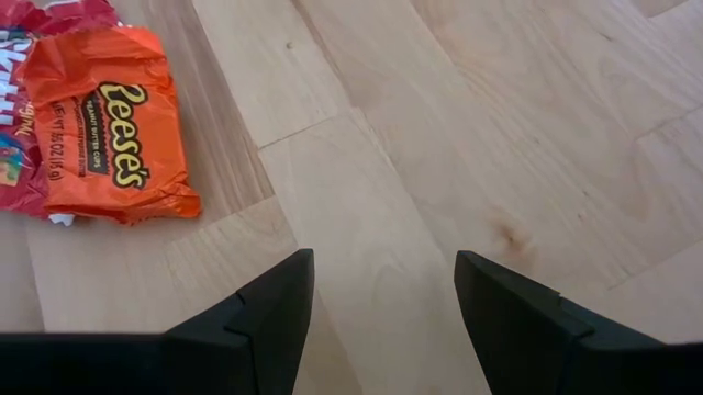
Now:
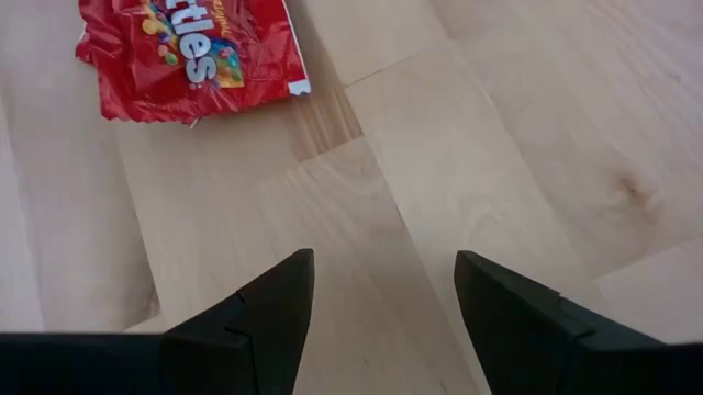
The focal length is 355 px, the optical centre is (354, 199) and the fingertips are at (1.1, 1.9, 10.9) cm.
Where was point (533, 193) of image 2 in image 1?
[428, 244]
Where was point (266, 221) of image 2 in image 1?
[176, 280]
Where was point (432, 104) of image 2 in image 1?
[338, 165]
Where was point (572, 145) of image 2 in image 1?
[460, 200]
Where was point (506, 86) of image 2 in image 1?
[404, 148]
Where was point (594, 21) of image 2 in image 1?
[473, 94]
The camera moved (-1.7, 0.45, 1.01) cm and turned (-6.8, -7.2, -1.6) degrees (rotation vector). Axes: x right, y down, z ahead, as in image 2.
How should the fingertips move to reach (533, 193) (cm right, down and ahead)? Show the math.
Match in image 1: (428, 244)
Lens distortion: small
Corrected for the turn = (428, 244) rotated by (6.8, 7.2, 1.6) degrees = (475, 205)
Shift in x = 475 − 533 = -58 px
Pixels from centre = 475 − 354 = 121 px
Depth = (focal length × move right − pixels from centre × move ahead) / shift = (355 × (-1.7) − 121 × 1.01) / (-58) = (-603.5 − 122.21) / (-58) = -725.71 / (-58) = 12.5 cm
Right of the camera = (x − centre x) × depth / focal length = (533 − 354) × 12.5 / 355 = 6.3 cm
Down from the camera = (y − centre y) × depth / focal length = (193 − 199) × 12.5 / 355 = -0.2 cm
Offset = (right, down, depth) − fingertips = (6.3, -0.2, 12.5) − (1.1, 1.9, 10.9) = (5.2, -2.1, 1.6) cm
Would the fingertips close on that exact spot? no
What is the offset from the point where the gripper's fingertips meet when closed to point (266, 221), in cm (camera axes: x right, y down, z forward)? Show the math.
Match in image 1: (176, 280)
Lens distortion: small
Corrected for the turn = (176, 280) rotated by (6.8, 7.2, 1.6) degrees = (230, 230)
Shift in x = 230 − 266 = -36 px
Pixels from centre = 230 − 354 = -124 px
Depth = (focal length × move right − pixels from centre × move ahead) / shift = (355 × (-1.7) − (-124) × 1.01) / (-36) = (-603.5 − (-125.24)) / (-36) = -478.26 / (-36) = 13.3 cm
Right of the camera = (x − centre x) × depth / focal length = (266 − 354) × 13.3 / 355 = -3.3 cm
Down from the camera = (y − centre y) × depth / focal length = (221 − 199) × 13.3 / 355 = 0.8 cm
Offset = (right, down, depth) − fingertips = (-3.3, 0.8, 13.3) − (1.1, 1.9, 10.9) = (-4.4, -1.1, 2.4) cm
Would the fingertips close on that exact spot? no
